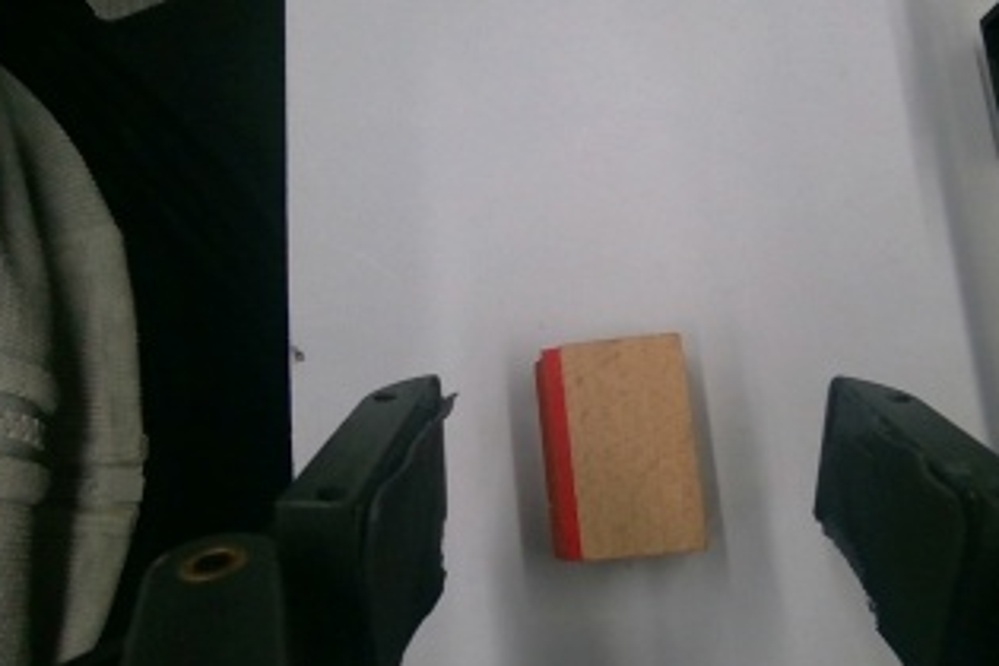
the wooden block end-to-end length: 35 mm
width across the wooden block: 24 mm
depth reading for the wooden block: 112 mm
